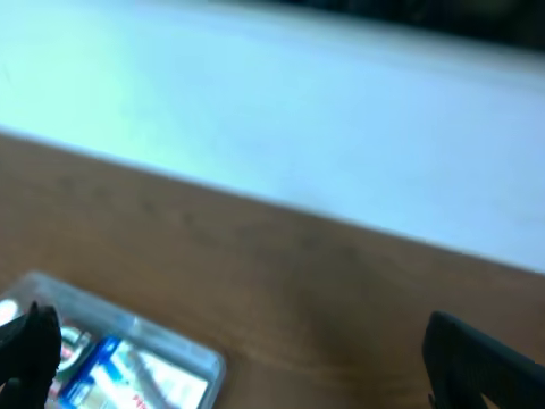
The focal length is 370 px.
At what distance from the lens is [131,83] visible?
673 millimetres

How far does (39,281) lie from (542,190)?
83.0 cm

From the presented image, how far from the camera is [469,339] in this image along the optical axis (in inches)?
3.20

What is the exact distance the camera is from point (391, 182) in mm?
721

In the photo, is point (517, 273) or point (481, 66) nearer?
point (481, 66)

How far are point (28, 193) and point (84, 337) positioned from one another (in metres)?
0.413

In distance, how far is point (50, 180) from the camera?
2.546 ft

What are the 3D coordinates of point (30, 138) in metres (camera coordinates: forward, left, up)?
(0.836, 0.585, 0.160)

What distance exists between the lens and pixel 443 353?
9.0 centimetres

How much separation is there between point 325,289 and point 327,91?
0.348 m

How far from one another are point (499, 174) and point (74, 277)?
761 mm

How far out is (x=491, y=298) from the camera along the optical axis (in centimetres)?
72.7

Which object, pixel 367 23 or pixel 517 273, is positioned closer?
pixel 367 23

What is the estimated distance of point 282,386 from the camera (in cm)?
55.1

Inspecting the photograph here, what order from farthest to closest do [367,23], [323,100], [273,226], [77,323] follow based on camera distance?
[273,226]
[323,100]
[367,23]
[77,323]

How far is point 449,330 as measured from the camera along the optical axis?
0.089m

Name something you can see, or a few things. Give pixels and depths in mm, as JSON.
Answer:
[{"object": "container", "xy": [142, 325], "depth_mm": 504}]

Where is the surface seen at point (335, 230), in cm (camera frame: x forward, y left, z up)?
(79.3, -13.1, -5.4)
